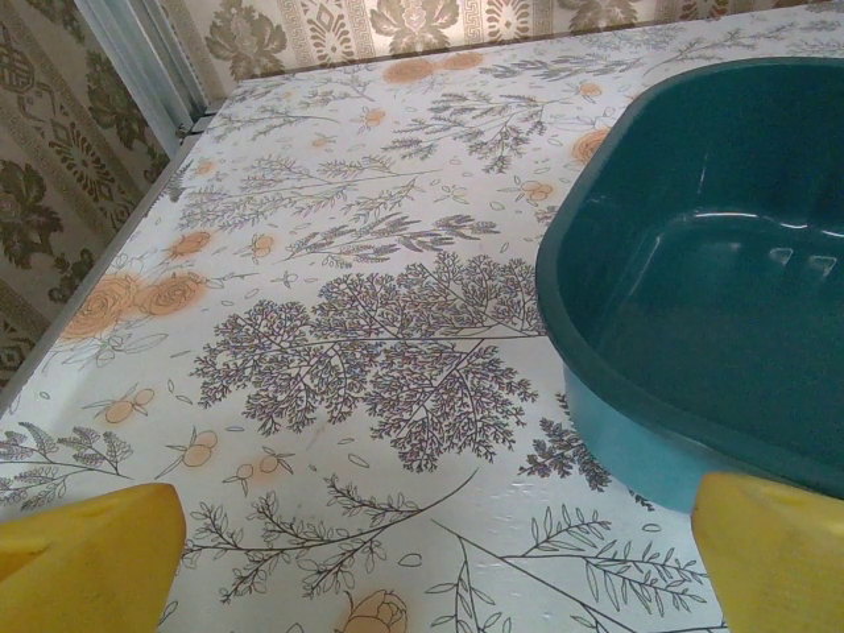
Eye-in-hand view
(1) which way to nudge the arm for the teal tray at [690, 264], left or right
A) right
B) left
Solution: A)
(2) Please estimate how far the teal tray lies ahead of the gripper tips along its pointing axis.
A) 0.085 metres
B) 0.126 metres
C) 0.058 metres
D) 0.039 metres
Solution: B)
